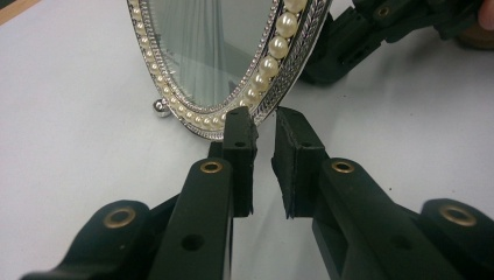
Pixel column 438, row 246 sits six centimetres from the camera.
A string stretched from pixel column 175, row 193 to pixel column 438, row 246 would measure twelve centimetres.
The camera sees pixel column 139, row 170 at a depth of fifteen centimetres.
